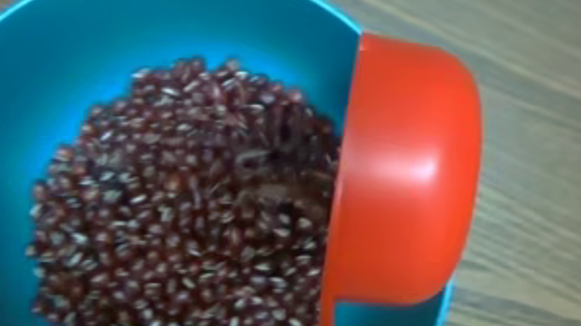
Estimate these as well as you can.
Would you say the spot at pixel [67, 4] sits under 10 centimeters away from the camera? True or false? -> false
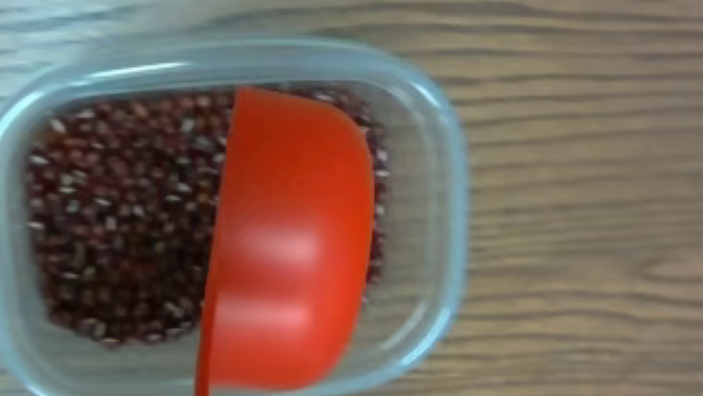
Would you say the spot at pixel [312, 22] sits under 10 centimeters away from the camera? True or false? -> false
